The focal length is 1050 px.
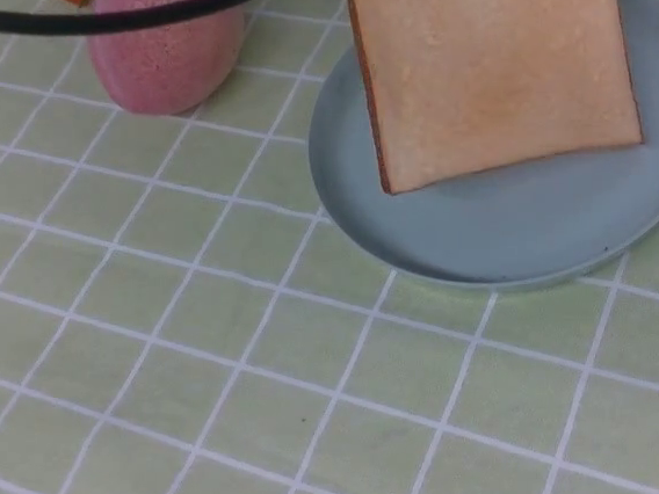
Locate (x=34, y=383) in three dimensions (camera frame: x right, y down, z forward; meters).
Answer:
(-0.134, 0.062, 0.497)

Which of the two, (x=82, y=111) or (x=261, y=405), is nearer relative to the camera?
(x=261, y=405)

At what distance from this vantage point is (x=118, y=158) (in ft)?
1.84

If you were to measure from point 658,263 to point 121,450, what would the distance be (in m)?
0.24

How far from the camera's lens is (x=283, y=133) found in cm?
53.3

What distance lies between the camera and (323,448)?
0.43 metres

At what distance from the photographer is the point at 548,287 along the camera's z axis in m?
0.43

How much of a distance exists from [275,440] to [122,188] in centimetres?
17.6

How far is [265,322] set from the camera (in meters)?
0.47

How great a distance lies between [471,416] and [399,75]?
0.14m

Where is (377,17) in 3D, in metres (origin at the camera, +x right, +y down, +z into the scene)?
(0.019, -0.093, 0.424)

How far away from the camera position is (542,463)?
0.40m

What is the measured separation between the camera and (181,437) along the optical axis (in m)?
0.46

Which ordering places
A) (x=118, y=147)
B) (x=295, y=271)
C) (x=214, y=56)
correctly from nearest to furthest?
(x=295, y=271), (x=214, y=56), (x=118, y=147)

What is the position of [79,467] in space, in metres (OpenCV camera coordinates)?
(-0.106, 0.094, 0.464)

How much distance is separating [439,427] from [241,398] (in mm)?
89

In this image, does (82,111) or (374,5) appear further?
(82,111)

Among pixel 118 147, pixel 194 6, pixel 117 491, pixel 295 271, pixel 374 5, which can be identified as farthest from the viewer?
pixel 118 147

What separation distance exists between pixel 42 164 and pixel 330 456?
0.25m

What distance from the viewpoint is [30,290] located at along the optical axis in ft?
1.74

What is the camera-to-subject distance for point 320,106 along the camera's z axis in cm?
50.7

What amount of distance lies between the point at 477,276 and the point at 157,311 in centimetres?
15.2

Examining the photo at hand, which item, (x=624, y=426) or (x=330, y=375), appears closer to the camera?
(x=624, y=426)
